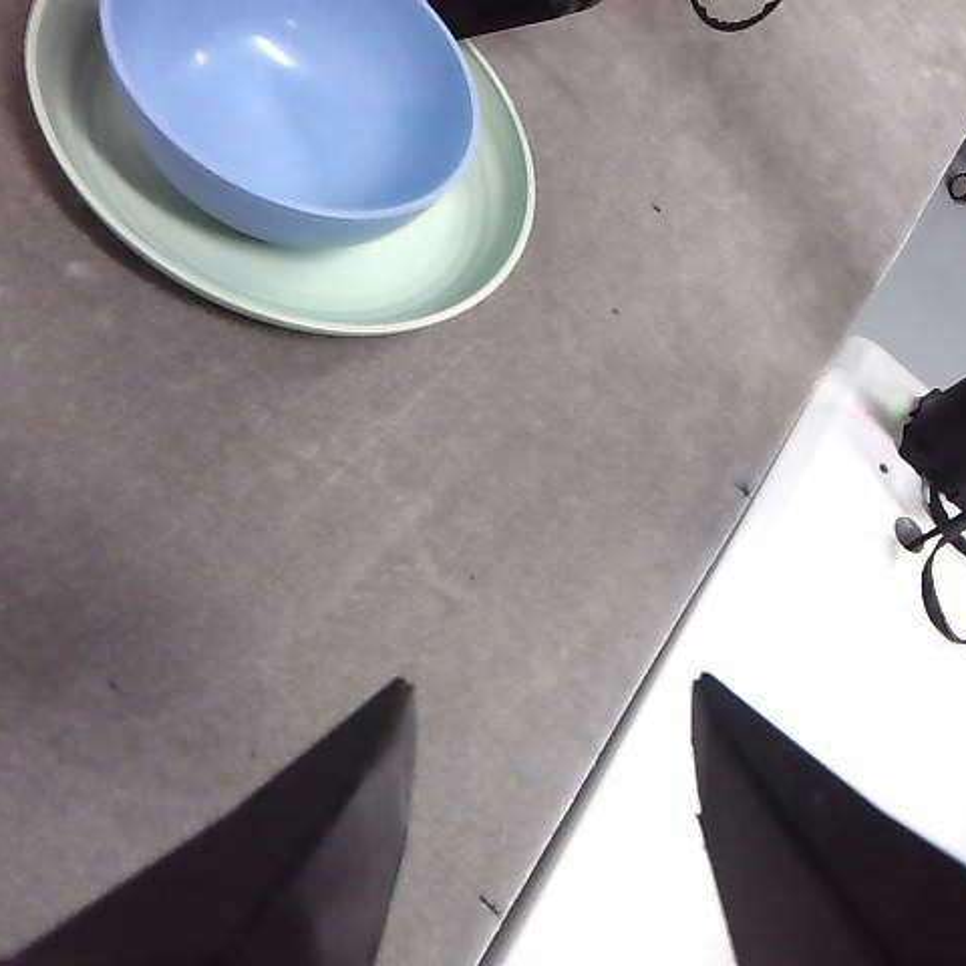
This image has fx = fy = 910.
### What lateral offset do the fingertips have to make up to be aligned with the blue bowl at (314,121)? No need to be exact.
4 in left.

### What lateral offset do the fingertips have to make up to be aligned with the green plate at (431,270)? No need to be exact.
2 in left.

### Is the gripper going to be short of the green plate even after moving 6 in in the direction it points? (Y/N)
Y.

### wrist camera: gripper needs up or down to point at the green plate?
Up.

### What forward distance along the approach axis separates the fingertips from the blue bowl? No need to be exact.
13 in.

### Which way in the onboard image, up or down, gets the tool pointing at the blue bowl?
Up.

